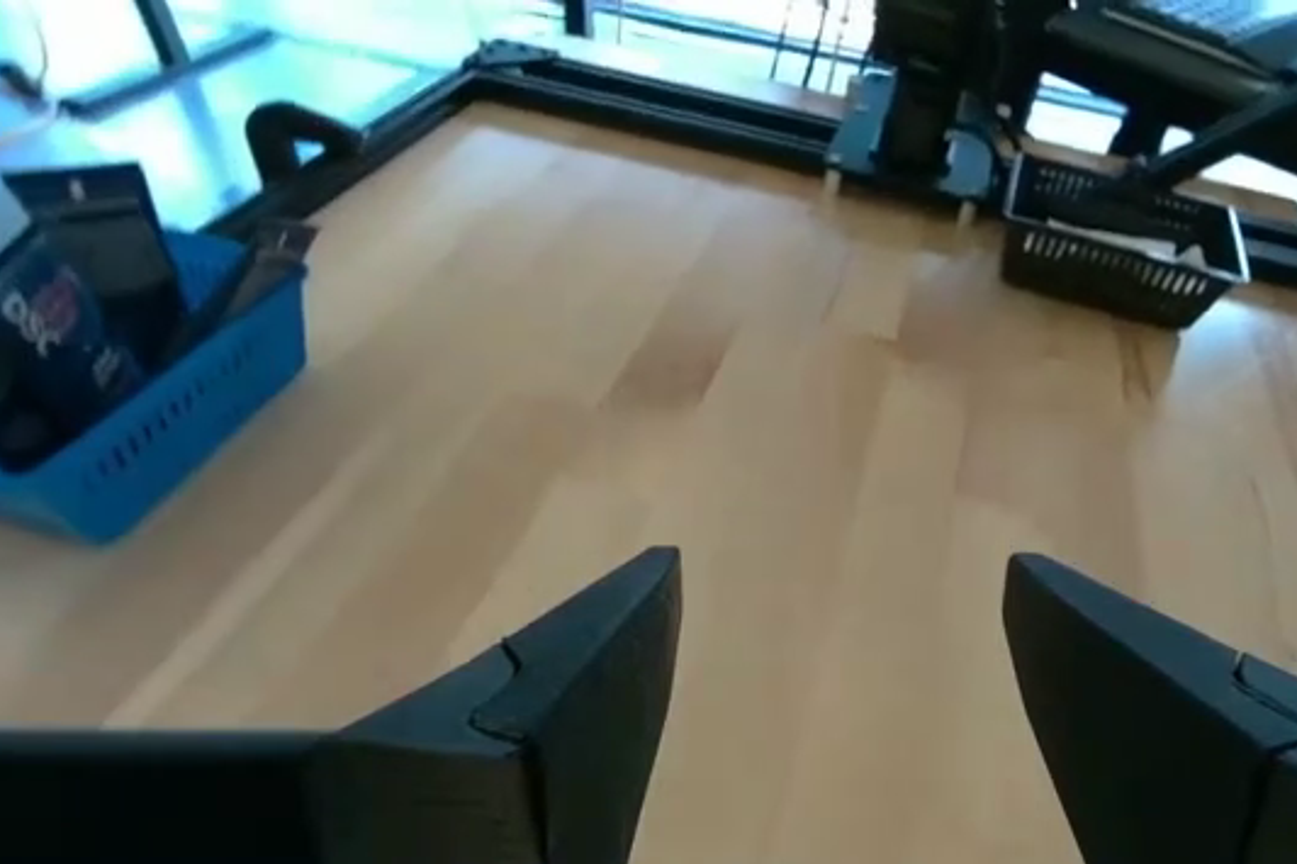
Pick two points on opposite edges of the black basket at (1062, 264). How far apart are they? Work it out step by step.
Real size ~ 15.1 cm
Edges: (1006, 216), (1246, 281)
Size in pixels = sqrt((1246 - 1006)**2 + (281 - 216)**2) = 249 px
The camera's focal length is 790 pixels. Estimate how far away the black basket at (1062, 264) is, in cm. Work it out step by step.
Depth = focal length * real size / size in pixels = 790 * 15.1 / 249 = 47.9 cm
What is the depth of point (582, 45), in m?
0.712
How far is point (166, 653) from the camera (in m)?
0.287
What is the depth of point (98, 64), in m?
2.383
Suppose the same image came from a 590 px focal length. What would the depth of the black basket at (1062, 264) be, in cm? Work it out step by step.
Depth = focal length * real size / size in pixels = 590 * 15.1 / 249 = 35.8 cm
